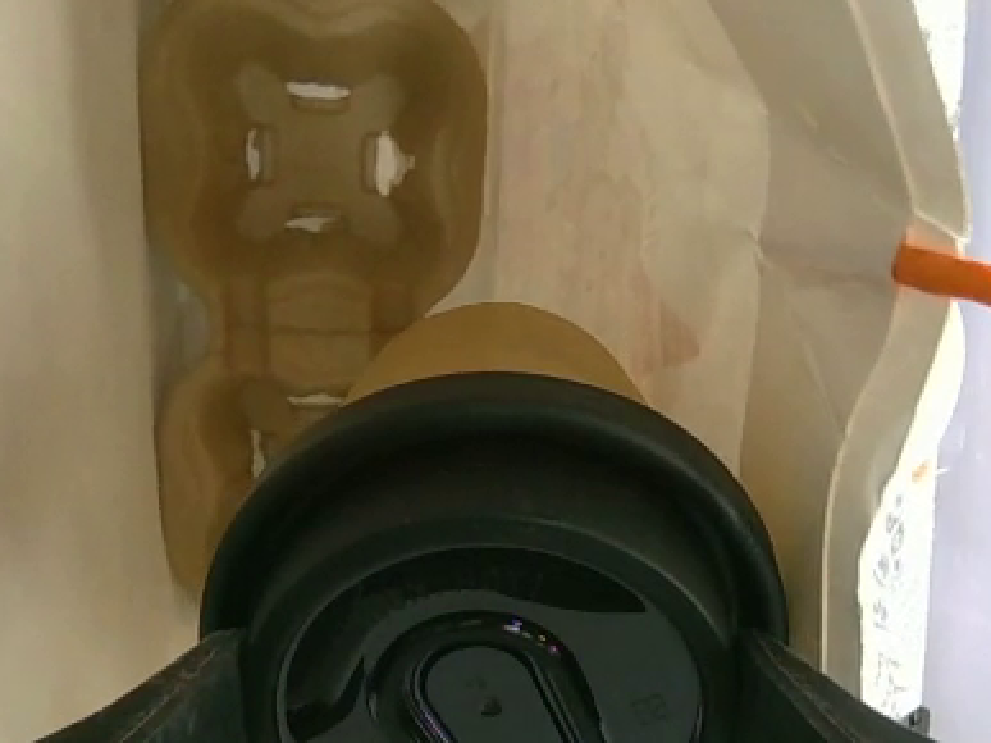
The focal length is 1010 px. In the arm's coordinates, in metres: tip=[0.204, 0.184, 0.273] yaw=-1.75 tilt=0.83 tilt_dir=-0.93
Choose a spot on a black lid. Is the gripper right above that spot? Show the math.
Black lid: at (492, 582)
Going straight down, the gripper lands at: (493, 648)
Error right in the image ~ -0.008 m
Error up in the image ~ 0.015 m
Image right, in the arm's axes = (cos(yaw), sin(yaw)) = (cos(-1.75), sin(-1.75)) = (-0.178, -0.984)
Image up, in the arm's axes = (-sin(yaw), cos(yaw)) = (0.984, -0.178)
Move = error right * image right + error up * image up = -0.008 * (-0.178, -0.984) + 0.015 * (0.984, -0.178) = (0.016, 0.005) m
Goal = tip + move = (0.204, 0.184) + (0.016, 0.005) = (0.220, 0.189) m
Length of the move = sqrt(0.016**2 + 0.005**2) = 0.017 m
Lined up (within 0.02 m)? 0.017 < 0.02, so yes
